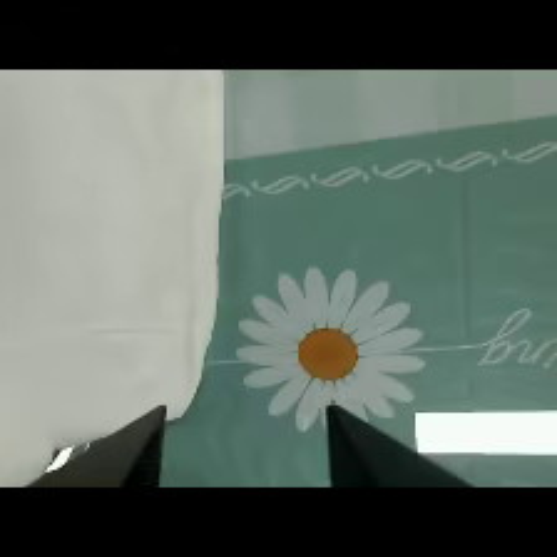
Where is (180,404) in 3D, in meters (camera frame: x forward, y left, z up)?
(0.415, 0.045, -0.068)

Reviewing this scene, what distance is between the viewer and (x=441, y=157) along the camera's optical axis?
334 mm

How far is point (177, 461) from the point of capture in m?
0.430

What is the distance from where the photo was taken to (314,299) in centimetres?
37.2

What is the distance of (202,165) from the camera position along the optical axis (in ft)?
1.168

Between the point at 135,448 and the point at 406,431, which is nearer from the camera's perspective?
the point at 135,448

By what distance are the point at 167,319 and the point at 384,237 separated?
154mm

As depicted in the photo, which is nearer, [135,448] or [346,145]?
[135,448]

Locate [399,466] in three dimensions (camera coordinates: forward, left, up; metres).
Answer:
(0.143, -0.039, -0.039)

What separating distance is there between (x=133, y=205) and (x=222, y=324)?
0.099 metres

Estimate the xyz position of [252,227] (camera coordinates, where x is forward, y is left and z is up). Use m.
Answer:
(0.364, -0.007, 0.053)

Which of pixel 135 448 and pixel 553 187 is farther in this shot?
pixel 553 187

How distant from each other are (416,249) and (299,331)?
0.091 m

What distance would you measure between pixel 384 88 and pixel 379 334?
151 mm

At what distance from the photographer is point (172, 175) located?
360 millimetres

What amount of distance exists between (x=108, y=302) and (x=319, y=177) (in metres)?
0.166

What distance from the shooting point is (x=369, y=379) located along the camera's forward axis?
0.385m

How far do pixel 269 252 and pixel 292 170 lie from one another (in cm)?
5.3

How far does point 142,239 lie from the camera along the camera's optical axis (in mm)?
377

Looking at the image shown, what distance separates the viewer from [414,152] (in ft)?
1.102

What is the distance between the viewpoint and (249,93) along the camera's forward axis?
0.338 metres
